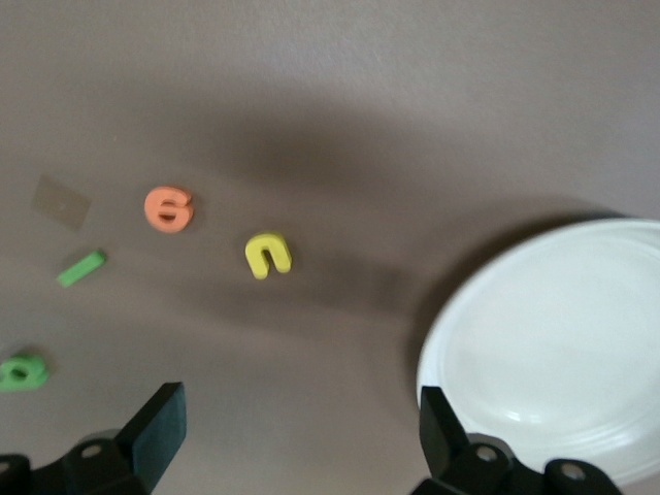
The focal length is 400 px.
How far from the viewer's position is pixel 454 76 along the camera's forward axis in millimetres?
202

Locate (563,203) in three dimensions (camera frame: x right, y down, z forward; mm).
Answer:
(131, -26, 224)

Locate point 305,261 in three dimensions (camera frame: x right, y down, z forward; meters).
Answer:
(-0.016, 0.007, 0.241)

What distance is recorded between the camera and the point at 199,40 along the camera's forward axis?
19.8 cm

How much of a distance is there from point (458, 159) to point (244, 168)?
0.117 metres

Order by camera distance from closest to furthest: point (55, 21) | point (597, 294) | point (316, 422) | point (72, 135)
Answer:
point (55, 21) < point (72, 135) < point (597, 294) < point (316, 422)

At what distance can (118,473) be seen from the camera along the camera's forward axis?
0.097 meters

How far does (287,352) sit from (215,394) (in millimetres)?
64

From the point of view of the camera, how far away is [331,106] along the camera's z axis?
0.208m

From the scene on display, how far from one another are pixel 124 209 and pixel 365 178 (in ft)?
0.462

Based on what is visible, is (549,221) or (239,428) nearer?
(549,221)

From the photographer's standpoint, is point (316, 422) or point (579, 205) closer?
point (579, 205)

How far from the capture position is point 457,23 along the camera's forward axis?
193 millimetres

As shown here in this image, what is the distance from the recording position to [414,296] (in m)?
0.247

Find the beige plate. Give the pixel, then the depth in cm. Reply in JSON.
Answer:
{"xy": [561, 340], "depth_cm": 25.4}

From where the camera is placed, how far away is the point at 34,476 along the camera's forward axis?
0.335 ft

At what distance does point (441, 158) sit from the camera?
21.7 centimetres

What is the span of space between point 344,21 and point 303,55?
0.025 meters
